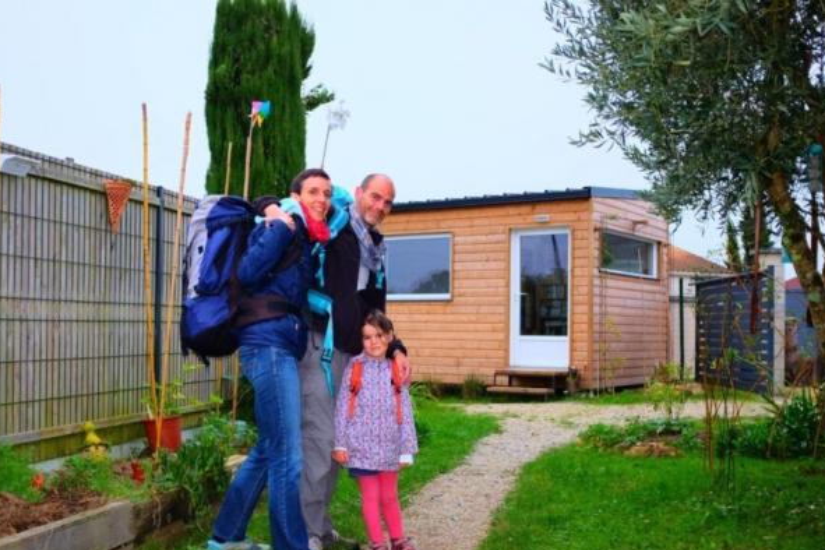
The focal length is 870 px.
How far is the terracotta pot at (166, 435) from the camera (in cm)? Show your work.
Opposite edges: (145, 433), (182, 433)
Real size ≈ 23.9 cm
Size in the image = 182 − 145 = 37 px
Distance from the camera = focal length × real size / size in the image = 870 × 23.9 / 37 = 562.0 cm
